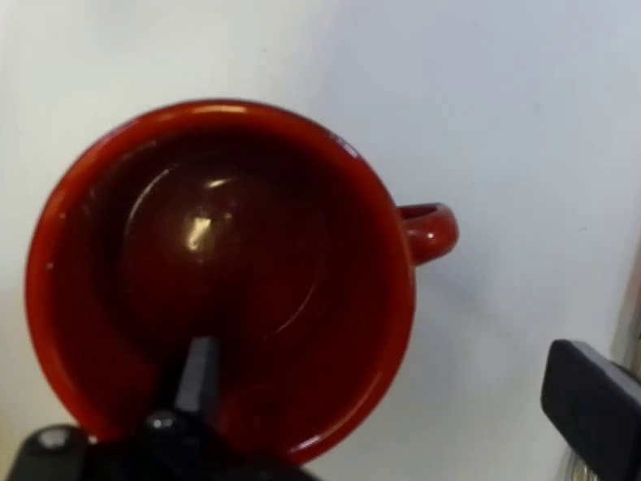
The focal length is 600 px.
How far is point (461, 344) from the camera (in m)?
0.233
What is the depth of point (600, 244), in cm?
22.7
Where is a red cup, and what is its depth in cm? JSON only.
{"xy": [224, 232], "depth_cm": 20.4}
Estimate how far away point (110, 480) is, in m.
0.108
